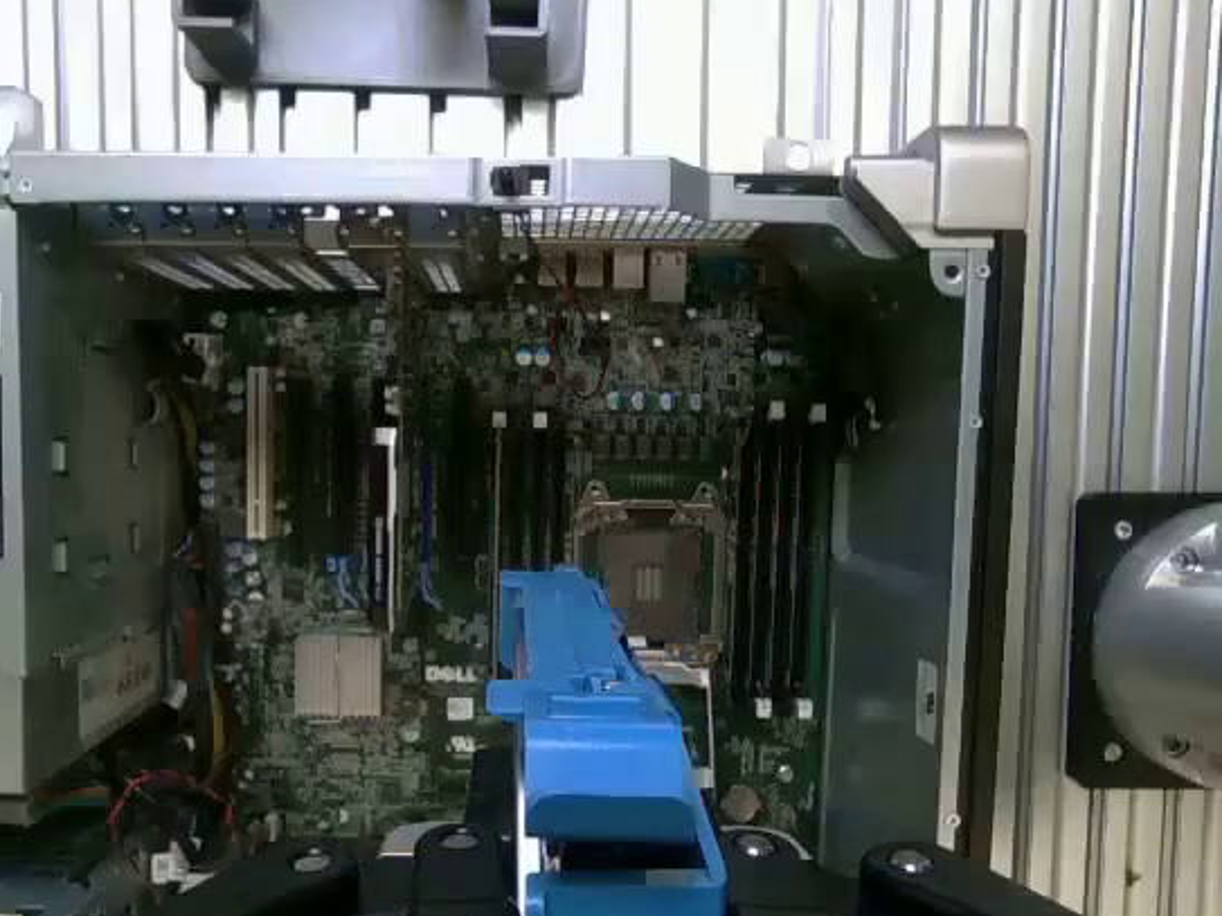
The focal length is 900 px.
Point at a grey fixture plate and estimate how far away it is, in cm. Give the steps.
Position in the image: (358, 25)
Edges: (181, 28), (583, 28)
Size in the image = 583 - 181 = 402 px
Real size ~ 19.6 cm
Distance = focal length * real size / size in the image = 900 * 19.6 / 402 = 43.9 cm
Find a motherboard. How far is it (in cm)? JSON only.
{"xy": [403, 448], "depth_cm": 40.0}
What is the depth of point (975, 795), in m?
0.32
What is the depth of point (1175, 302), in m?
0.46
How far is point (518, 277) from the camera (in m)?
0.44
